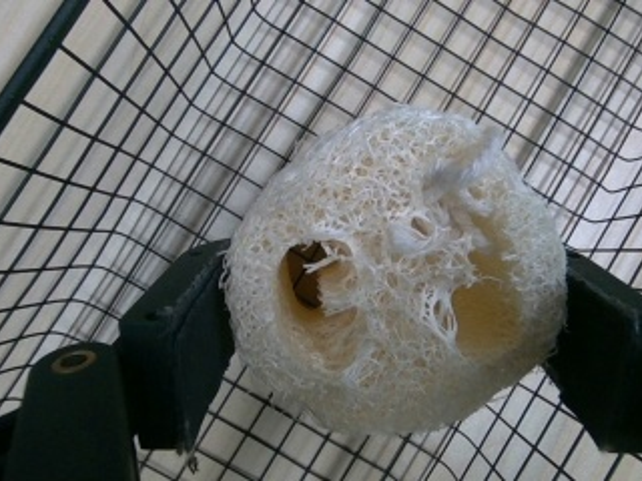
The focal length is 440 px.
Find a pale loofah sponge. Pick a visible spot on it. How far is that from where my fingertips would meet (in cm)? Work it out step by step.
Where the fingertips would meet: at (376, 269), depth ≈ 11.4 cm
Pale loofah sponge: at (428, 325), depth ≈ 7.2 cm
Ahead = object depth − fingertip depth = 7.2 − 11.4 = -4.2 cm
Right of the fingertips ≈ 0.5 cm
Down from the fingertips ≈ 0.7 cm
Straight-line distance = √(ahead² + right² + down²) = √((-4.2)² + 0.5² + 0.7²) = 4.3 cm
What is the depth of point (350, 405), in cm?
7.5
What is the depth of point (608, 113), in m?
0.163
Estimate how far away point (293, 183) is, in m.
0.071
